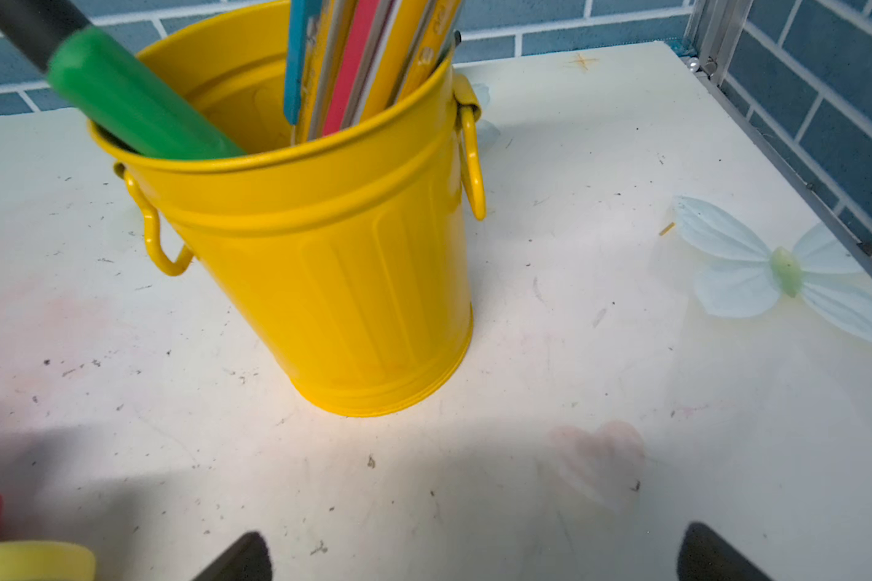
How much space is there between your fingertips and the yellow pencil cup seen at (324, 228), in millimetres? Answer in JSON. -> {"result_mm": 78}
